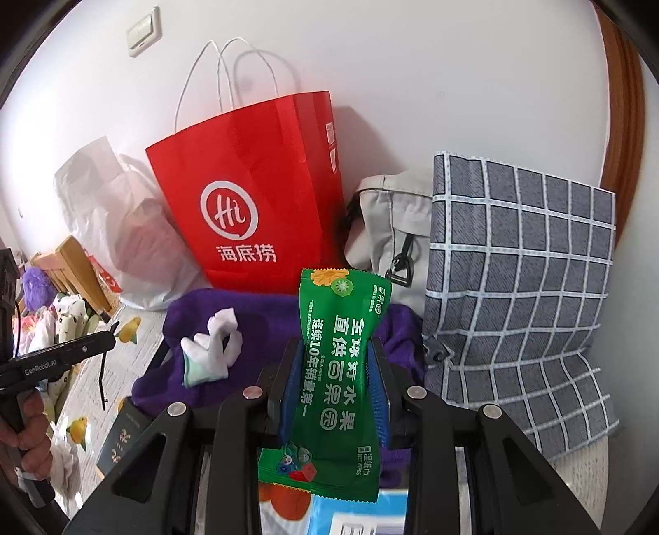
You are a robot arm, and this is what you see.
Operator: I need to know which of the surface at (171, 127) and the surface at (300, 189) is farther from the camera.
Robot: It would be the surface at (171, 127).
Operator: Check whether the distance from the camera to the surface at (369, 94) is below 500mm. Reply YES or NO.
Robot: YES
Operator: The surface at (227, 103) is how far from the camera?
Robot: The surface at (227, 103) sits about 292mm away.
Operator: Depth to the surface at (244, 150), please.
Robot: Close to 228mm.
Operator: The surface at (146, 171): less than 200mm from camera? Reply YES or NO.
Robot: NO
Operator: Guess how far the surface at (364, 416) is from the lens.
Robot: Maybe 100mm.
